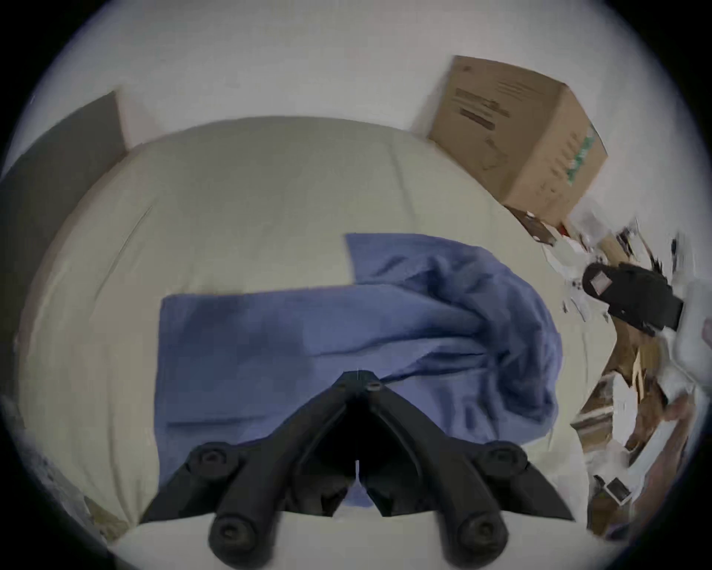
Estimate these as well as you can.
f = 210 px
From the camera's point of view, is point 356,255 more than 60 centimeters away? nope
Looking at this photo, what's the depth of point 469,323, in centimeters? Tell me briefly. Measured from the camera, point 469,323 is 20.3 centimeters away.
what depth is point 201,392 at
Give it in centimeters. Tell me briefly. In camera coordinates, point 201,392 has a depth of 13.7 centimeters.
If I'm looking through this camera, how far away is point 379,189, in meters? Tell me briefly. The distance between the lens and point 379,189 is 0.373 meters.
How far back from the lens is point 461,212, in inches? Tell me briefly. Seen from the camera, point 461,212 lies at a depth of 15.6 inches.
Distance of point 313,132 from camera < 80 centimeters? yep
